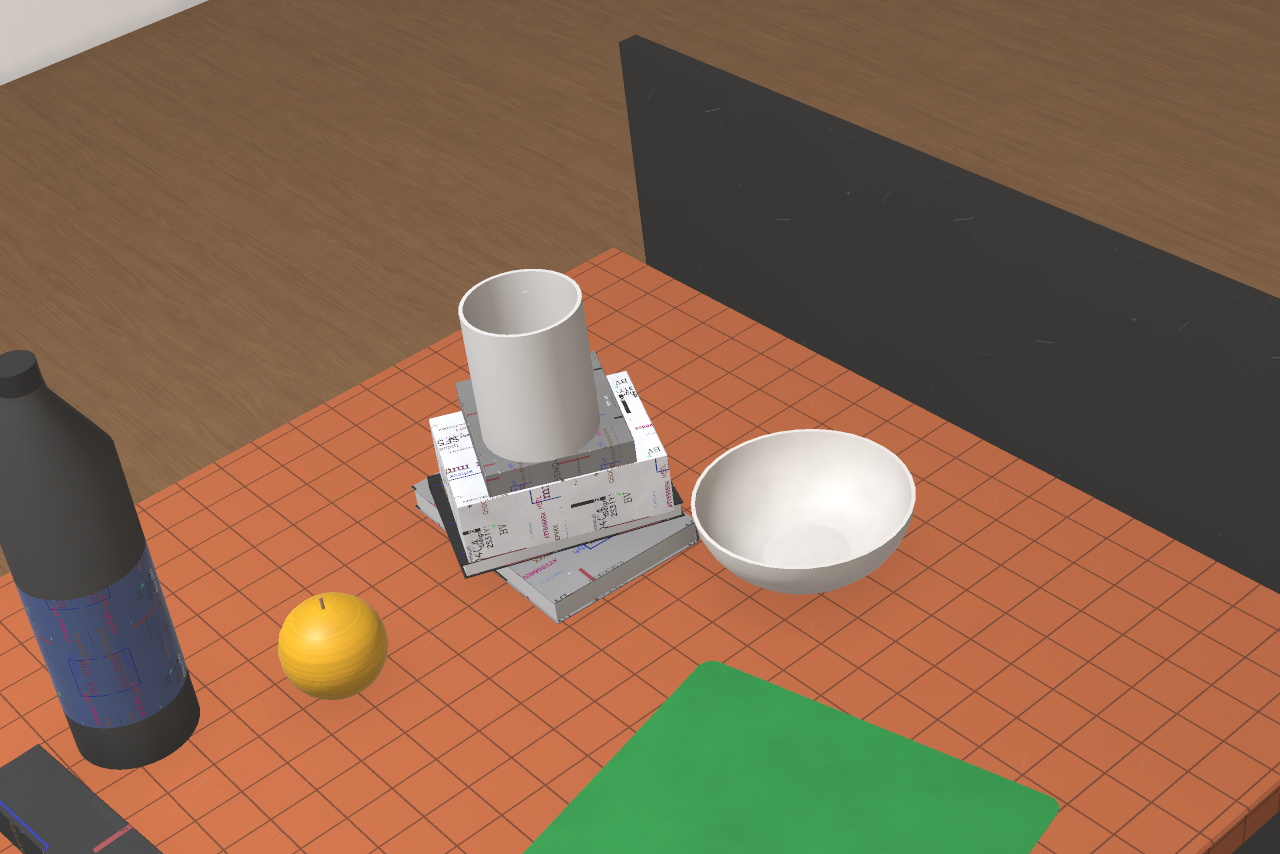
Query: Quick one: depth of the mug at (531, 369)? Use a full sentence.
Result: Seen from the camera, the mug at (531, 369) lies at a depth of 1.41 m.
Query: Find the depth of the bottle at (88, 577). Use a full sentence.
Result: Along the camera's viewing axis, the bottle at (88, 577) is 1.31 m out.
Query: Looking at this photo, what's the depth of the bowl at (804, 509)? Use a full sentence.
Result: The distance from the camera to the bowl at (804, 509) is 1.54 m.
Query: Looking at this photo, is pixel (77, 646) farther from the camera than pixel (430, 302)?
Result: No.
Query: Depth reading at pixel (773, 546)? Use a full sentence.
Result: Pixel (773, 546) has a depth from the camera of 1.52 m.
Query: Looking at this photo, what's the depth of pixel (593, 443)? Use a full sentence.
Result: In this image, the depth of pixel (593, 443) is roughly 1.47 m.
